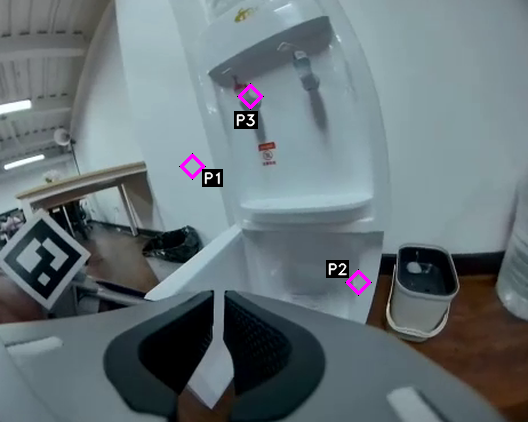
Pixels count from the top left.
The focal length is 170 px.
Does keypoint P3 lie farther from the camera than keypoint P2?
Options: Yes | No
No
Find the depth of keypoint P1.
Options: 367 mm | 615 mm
615 mm
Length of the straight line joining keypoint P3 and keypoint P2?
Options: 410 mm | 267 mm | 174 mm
410 mm
